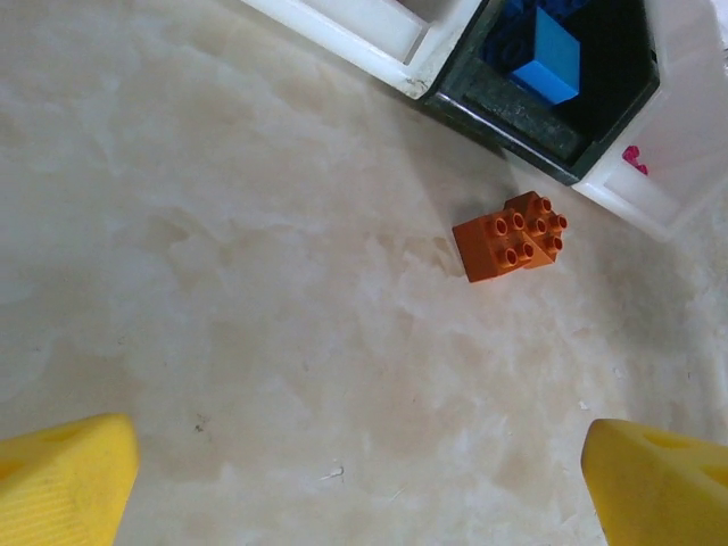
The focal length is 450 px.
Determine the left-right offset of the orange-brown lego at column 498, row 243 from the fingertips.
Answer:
7.1 cm right
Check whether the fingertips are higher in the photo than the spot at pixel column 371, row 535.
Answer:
yes
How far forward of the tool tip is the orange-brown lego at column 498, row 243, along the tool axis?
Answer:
approx. 14.4 cm
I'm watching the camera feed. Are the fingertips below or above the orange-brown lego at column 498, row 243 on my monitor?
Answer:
below
